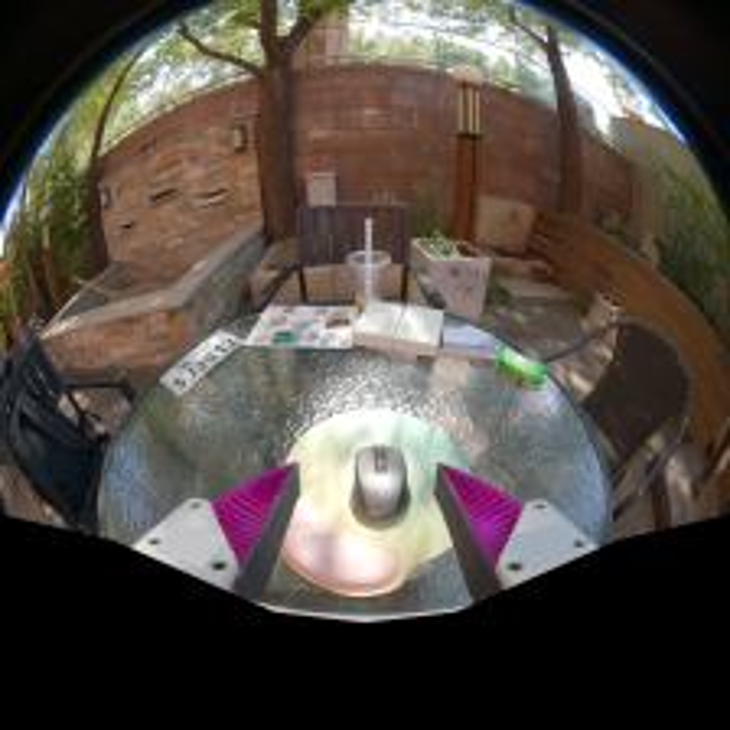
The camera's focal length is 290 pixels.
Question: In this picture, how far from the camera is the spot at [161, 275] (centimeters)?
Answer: 297.6

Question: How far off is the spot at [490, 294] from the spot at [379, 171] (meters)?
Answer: 1.873

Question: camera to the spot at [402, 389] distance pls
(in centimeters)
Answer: 43.1

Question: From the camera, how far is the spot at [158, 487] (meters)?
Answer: 0.279

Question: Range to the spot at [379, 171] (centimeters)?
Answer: 270.3

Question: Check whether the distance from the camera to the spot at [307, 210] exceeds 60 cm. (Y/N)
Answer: Y

